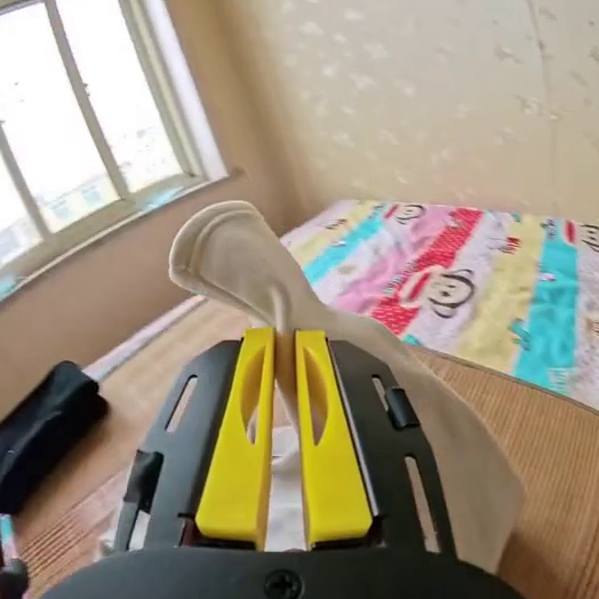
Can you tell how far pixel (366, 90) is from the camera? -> 1.28 m.
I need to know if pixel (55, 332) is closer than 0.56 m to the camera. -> No.
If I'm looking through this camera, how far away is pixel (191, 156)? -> 1.78 m.
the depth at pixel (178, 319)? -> 1.05 m.
